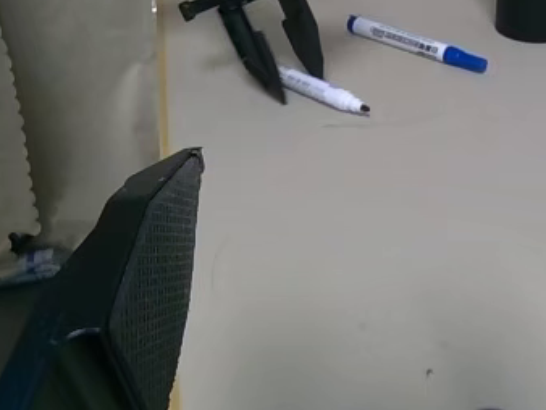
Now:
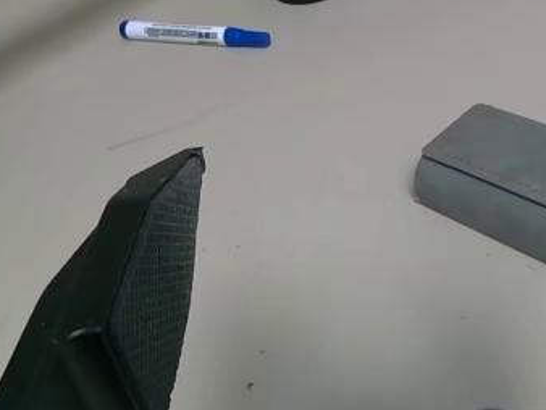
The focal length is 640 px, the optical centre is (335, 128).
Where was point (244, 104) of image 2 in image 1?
[452, 121]
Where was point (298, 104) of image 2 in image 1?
[505, 135]
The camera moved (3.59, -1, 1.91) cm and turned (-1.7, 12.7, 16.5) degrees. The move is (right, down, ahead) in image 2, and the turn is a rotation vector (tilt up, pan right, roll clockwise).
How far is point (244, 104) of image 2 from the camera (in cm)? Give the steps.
Match in image 1: (452, 121)
Lens distortion: small
With the camera's turn undone = (452, 121) rotated by (1.7, -12.7, -16.5) degrees = (301, 90)
Parallax in x = 301 − 244 = 57 px
Pixels from centre = 301 − 335 = -34 px
Depth = (focal length × move right − pixels from centre × move ahead) ÷ parallax = (640 × 3.59 − (-34) × 1.91) ÷ 57 = (2297.6 − (-64.94)) ÷ 57 = 2362.54 ÷ 57 = 41.4 cm
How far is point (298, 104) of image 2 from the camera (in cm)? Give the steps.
Match in image 1: (505, 135)
Lens distortion: small
With the camera's turn undone = (505, 135) rotated by (1.7, -12.7, -16.5) degrees = (354, 89)
Parallax in x = 354 − 298 = 56 px
Pixels from centre = 354 − 335 = 19 px
Depth = (focal length × move right − pixels from centre × move ahead) ÷ parallax = (640 × 3.59 − 19 × 1.91) ÷ 56 = (2297.6 − 36.29) ÷ 56 = 2261.31 ÷ 56 = 40.4 cm
